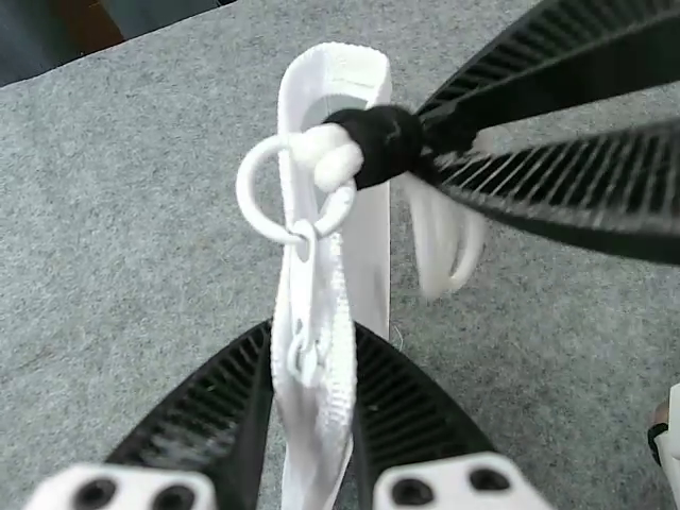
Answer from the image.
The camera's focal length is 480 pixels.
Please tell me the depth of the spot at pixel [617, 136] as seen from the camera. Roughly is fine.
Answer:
~4 inches
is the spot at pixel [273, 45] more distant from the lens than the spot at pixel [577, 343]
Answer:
yes
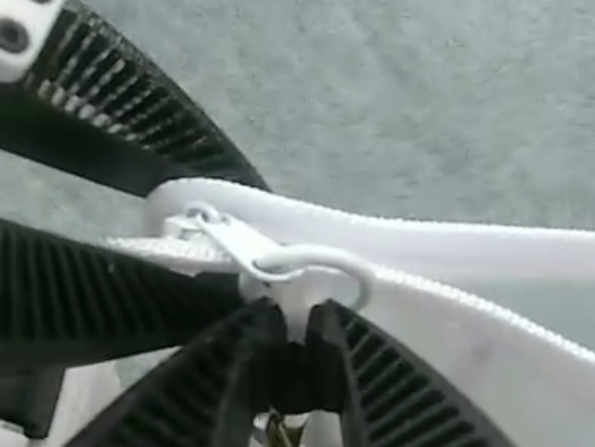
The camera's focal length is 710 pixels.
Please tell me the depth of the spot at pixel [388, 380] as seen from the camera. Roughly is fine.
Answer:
~4 inches
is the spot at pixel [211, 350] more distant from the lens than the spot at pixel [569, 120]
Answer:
no
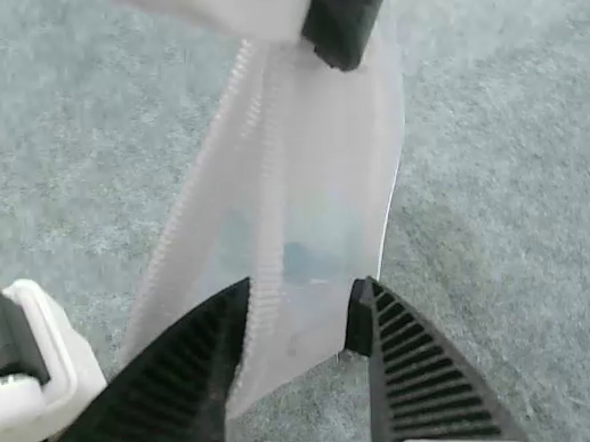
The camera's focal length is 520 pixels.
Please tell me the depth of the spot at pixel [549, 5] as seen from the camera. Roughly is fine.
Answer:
~15 inches
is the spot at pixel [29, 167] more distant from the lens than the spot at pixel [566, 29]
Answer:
no
